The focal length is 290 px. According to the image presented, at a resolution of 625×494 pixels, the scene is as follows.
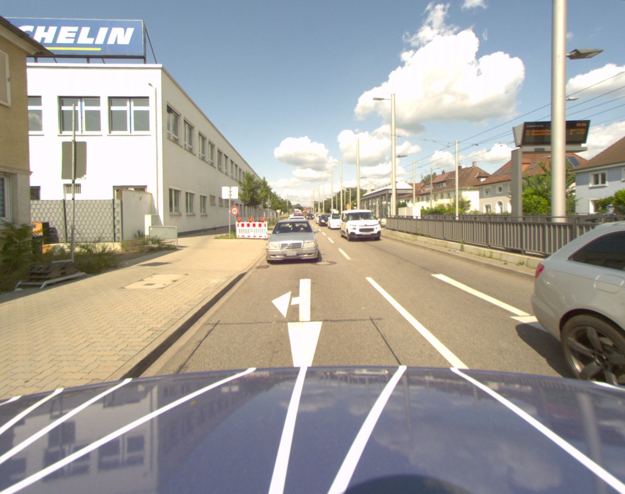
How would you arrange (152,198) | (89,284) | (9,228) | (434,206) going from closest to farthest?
1. (89,284)
2. (9,228)
3. (152,198)
4. (434,206)

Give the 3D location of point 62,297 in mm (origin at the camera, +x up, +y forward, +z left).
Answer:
(-976, 5712, 4913)

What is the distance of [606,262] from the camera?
2530 millimetres

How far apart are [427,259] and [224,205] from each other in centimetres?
2543

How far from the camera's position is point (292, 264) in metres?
10.2

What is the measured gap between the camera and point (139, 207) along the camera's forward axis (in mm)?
15256

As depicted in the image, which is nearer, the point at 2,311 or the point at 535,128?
the point at 2,311

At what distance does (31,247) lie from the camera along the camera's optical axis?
24.3 feet

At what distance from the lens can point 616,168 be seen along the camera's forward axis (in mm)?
29547

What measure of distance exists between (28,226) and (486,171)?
67.9 metres

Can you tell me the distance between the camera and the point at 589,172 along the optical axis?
106ft

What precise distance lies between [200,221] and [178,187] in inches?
185

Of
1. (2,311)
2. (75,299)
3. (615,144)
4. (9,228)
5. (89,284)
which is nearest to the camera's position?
(2,311)

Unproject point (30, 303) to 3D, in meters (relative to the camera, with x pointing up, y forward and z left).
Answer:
(-1.00, 5.26, 5.11)

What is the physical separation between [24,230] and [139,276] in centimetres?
324

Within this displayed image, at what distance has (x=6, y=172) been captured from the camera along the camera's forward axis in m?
6.87

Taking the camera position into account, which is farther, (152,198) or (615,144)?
(615,144)

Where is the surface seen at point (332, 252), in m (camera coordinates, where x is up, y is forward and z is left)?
(-0.20, 13.02, -0.83)

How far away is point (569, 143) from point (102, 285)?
39.1 feet

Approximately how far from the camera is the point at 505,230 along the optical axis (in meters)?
8.02

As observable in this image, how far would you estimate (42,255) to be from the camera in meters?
7.21

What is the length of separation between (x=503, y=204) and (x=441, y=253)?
43.5 m

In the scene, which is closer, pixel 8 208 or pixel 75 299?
pixel 75 299
